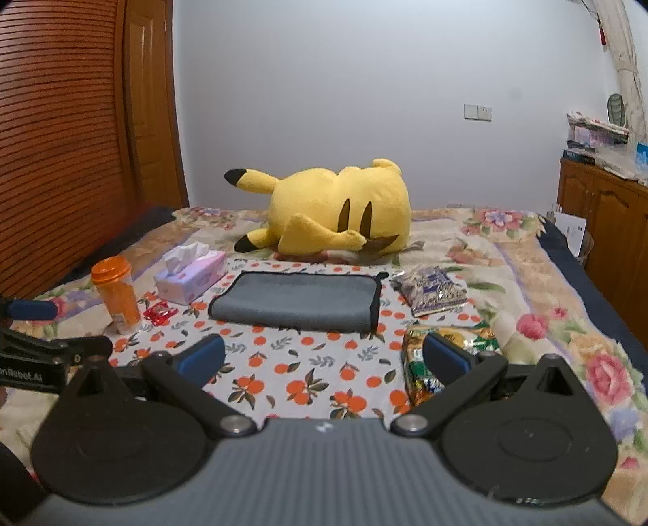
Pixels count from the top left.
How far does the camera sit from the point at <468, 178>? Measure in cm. 159.2 cm
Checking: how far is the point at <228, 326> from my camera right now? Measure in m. 0.501 m
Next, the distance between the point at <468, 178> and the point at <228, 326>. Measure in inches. 63.8 in
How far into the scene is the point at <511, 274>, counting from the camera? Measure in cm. 63.1 cm
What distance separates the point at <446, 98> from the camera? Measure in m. 1.423 m
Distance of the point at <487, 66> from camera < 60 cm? No
